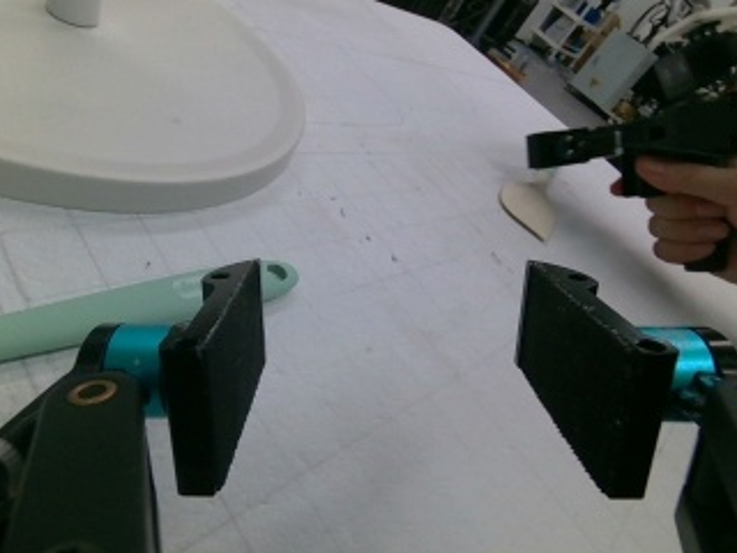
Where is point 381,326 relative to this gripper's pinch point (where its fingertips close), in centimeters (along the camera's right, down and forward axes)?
(0.0, 1.1, 6.9)

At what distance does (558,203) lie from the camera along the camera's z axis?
0.383m

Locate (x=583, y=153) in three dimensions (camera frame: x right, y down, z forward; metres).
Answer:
(0.142, -0.081, 0.335)

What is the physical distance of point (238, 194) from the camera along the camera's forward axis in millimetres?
189

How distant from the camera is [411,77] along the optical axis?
41.5cm

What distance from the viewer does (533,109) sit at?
1.871ft

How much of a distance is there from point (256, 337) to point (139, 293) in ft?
0.172

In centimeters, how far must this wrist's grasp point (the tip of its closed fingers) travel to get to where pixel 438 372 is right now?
7.6

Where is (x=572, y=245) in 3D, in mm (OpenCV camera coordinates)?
(135, -21, 337)

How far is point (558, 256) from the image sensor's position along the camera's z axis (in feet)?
1.021

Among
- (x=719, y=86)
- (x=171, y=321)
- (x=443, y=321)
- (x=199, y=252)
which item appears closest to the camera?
(x=171, y=321)

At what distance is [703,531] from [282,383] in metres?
0.103

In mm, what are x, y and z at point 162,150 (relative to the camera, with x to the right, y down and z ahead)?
(-71, -43, 170)

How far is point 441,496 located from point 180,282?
0.097 meters

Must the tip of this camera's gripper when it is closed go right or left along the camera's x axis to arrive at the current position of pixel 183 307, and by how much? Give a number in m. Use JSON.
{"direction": "left", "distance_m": 0.056}

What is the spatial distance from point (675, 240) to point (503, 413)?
23.8 cm

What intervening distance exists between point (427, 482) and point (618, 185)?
297 millimetres

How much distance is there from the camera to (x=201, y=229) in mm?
169

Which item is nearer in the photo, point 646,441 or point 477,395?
point 646,441

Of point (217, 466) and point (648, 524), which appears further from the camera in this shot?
point (648, 524)

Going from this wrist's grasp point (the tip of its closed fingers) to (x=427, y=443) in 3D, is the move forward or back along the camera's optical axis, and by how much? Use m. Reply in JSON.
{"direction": "forward", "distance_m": 0.043}

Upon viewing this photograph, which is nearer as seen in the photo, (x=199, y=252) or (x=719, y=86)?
(x=199, y=252)

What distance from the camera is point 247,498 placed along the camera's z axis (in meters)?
0.116

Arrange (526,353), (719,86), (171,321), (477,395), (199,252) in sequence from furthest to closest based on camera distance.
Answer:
(719,86) > (477,395) > (199,252) > (171,321) > (526,353)

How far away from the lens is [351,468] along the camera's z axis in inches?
5.36

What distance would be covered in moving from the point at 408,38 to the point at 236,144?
370mm

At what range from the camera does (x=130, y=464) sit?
52 mm
